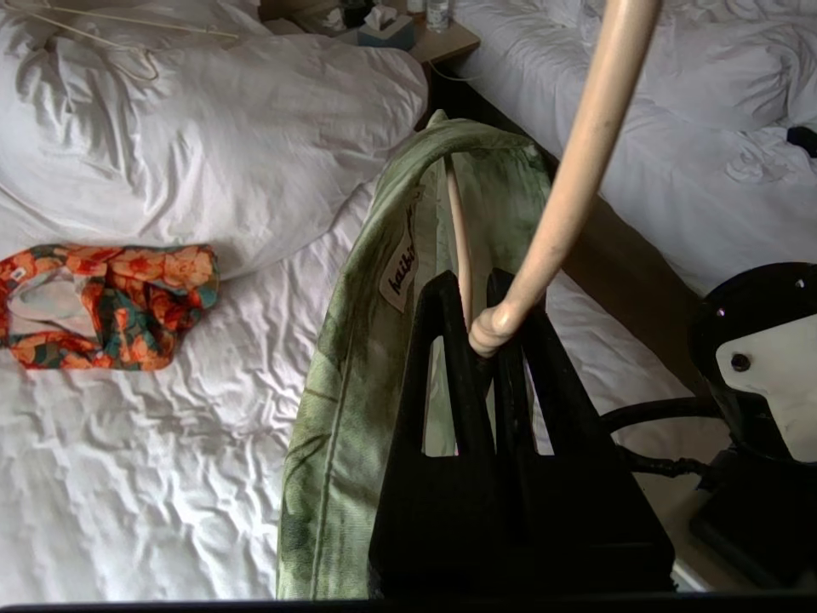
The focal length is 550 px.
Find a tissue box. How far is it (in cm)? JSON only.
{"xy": [397, 35], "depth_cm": 176.7}
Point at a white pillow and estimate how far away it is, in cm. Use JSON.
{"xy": [219, 154], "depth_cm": 101.1}
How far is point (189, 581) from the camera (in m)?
0.795
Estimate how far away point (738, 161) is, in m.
1.285
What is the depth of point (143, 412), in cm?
95.2
